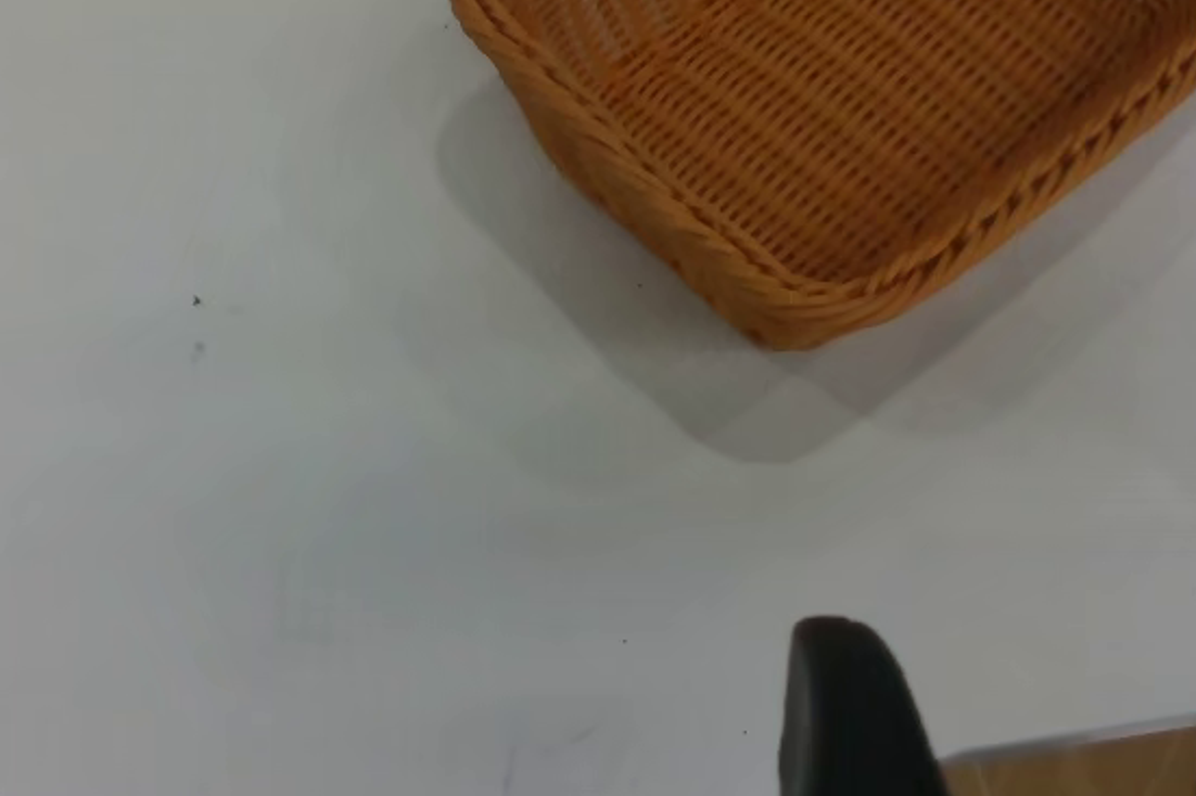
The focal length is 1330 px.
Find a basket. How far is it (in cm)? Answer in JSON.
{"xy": [825, 83], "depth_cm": 52.1}
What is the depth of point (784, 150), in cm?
50.7
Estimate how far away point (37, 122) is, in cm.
53.1
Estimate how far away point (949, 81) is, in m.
0.52
